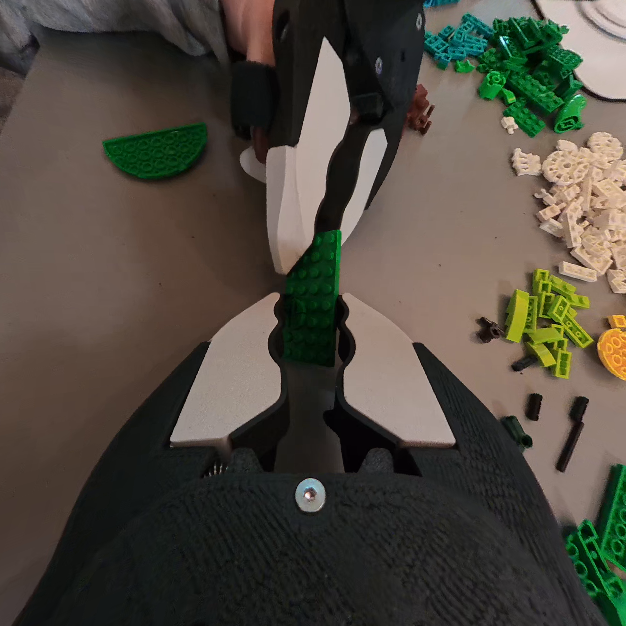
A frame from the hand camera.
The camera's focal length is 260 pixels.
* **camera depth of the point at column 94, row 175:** 6 in.
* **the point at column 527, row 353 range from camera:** 6 in.
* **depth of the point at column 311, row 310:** 5 in.
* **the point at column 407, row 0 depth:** 5 in.
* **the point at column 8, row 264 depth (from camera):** 6 in.
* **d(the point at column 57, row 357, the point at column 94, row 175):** 4 in.
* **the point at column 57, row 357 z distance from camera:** 5 in.
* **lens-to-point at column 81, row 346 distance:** 5 in.
